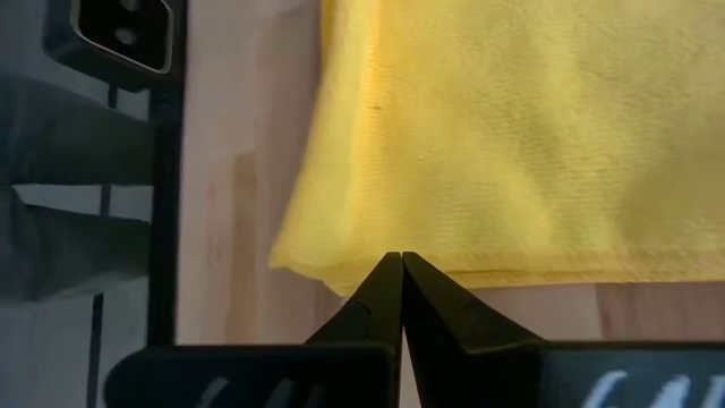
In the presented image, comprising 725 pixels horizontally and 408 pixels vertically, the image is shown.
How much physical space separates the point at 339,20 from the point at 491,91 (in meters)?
0.067

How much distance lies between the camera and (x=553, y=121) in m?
0.118

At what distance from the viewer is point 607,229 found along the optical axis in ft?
0.361

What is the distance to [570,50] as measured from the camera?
0.120 m

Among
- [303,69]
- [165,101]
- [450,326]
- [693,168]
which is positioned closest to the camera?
[450,326]

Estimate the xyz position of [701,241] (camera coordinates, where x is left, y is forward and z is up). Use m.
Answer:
(-0.092, 0.101, -0.010)

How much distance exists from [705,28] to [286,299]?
16.9 cm

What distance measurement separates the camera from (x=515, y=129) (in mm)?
123

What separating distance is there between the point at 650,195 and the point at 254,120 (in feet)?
0.520

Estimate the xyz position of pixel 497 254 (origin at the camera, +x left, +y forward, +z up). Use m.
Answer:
(-0.042, 0.118, -0.016)

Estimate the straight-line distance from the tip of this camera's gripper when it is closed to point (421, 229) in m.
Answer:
0.025

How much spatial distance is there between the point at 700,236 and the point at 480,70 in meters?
0.082

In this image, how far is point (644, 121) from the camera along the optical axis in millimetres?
110

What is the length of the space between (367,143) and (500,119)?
4.9 cm

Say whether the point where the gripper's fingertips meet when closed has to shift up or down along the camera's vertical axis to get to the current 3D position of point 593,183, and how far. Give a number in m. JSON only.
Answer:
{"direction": "up", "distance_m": 0.026}

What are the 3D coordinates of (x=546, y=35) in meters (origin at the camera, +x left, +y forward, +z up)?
(-0.060, 0.124, 0.058)

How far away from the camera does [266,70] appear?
0.177 meters

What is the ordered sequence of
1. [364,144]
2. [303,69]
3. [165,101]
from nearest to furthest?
[364,144], [303,69], [165,101]

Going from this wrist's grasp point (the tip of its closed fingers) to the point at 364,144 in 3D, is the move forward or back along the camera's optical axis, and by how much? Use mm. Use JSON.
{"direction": "forward", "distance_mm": 35}

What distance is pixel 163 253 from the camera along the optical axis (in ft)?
0.629

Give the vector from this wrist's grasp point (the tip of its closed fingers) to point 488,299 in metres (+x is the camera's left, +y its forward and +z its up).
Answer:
(-0.030, 0.013, -0.013)

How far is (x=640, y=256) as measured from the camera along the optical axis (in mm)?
106

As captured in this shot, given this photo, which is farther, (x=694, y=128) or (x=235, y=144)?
(x=235, y=144)

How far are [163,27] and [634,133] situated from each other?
21.5 centimetres

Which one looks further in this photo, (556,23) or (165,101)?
(165,101)

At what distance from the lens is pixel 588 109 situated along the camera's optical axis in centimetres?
11.6

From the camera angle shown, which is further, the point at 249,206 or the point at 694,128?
the point at 249,206
